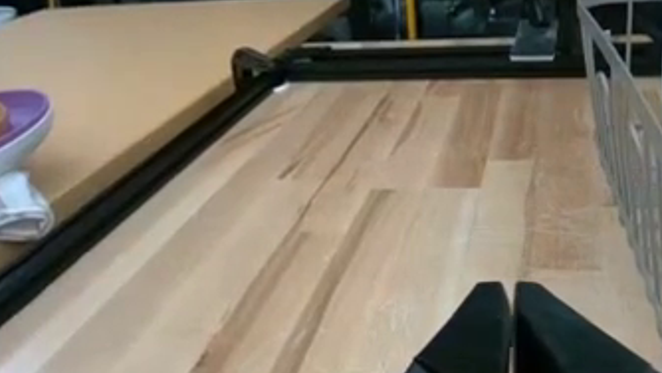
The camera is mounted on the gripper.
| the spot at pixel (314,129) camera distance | 662 millimetres. |
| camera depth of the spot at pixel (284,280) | 426 millimetres. |
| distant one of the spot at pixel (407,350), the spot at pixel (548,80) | The spot at pixel (548,80). |
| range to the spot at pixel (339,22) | 1455 millimetres. |
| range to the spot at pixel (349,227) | 473 millimetres. |
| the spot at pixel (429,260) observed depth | 415 millimetres. |
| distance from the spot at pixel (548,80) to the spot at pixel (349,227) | 355 millimetres. |
